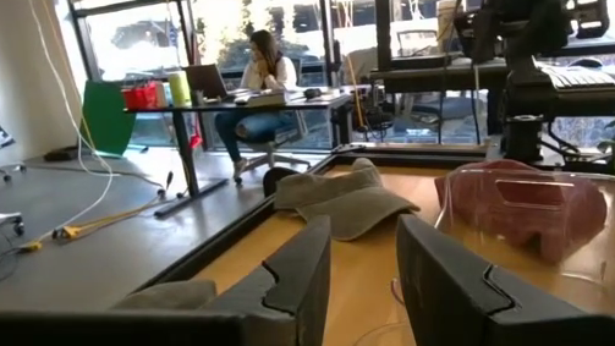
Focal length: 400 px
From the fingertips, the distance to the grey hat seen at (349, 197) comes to 44.6 cm.
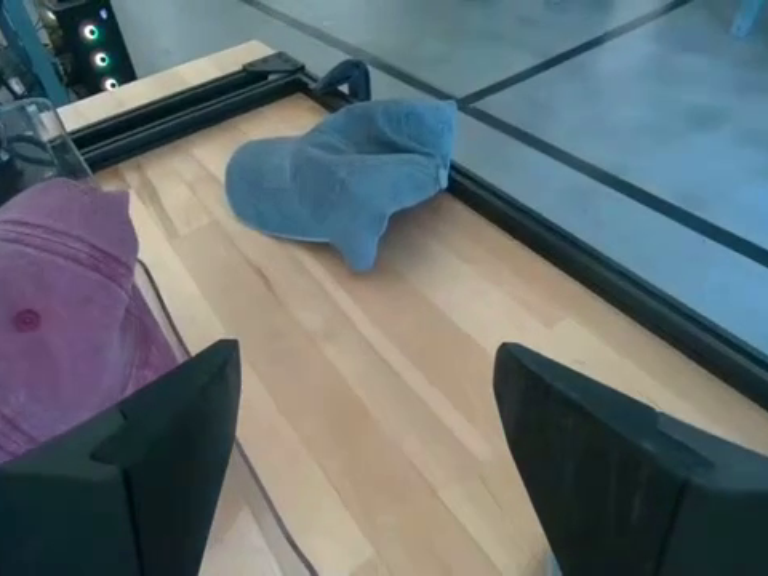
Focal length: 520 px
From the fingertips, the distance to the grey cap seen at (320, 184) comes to 32.0 cm.
